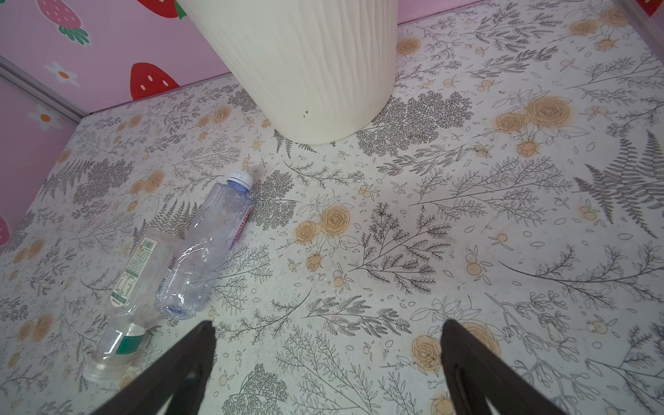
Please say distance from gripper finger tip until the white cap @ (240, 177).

The white cap @ (240, 177) is 26.8 centimetres away.

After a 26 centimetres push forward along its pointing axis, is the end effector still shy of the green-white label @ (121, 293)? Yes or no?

No.

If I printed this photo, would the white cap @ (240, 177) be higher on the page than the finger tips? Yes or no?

Yes.

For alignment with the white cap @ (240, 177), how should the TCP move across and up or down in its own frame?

The alignment correction needed for the white cap @ (240, 177) in the tool frame is 11.6 centimetres left and 2.8 centimetres down.

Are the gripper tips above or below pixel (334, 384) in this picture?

In the picture, the gripper tips are above pixel (334, 384).

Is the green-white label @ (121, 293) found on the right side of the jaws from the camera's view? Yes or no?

No.

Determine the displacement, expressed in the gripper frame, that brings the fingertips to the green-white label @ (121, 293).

The gripper should go 24.0 centimetres left, 12.3 centimetres down and 13.9 centimetres forward.

